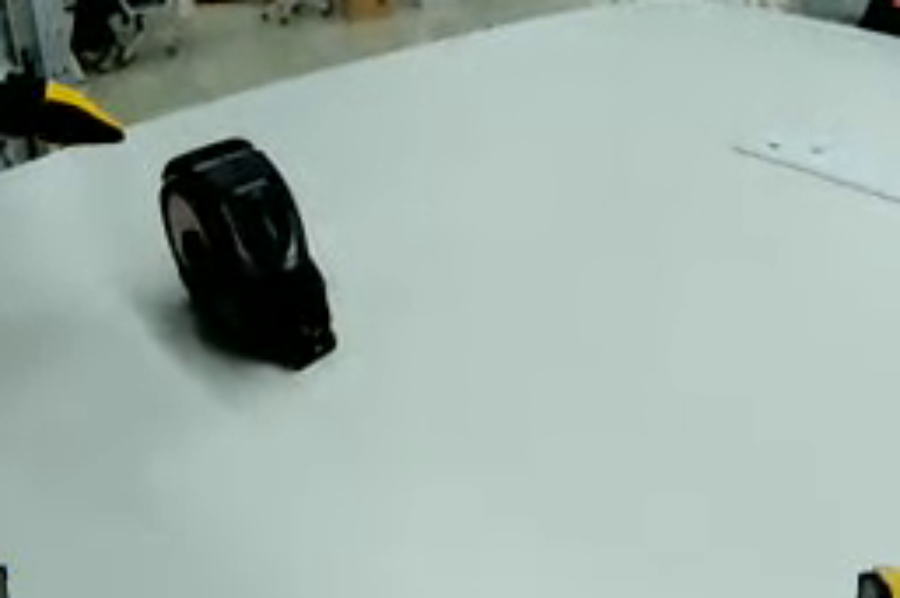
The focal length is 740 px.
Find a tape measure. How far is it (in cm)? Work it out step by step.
Pixel: (253, 246)
Edge pixels: (204, 149), (283, 366)
Span in the image = sqrt((283 - 204)^2 + (366 - 149)^2) = 231 px
Actual span: about 10.3 cm
Distance = focal length * actual span / span in the image = 740 * 10.3 / 231 = 33.0 cm
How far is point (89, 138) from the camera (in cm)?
30.0
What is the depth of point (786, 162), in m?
0.498
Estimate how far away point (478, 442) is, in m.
0.268
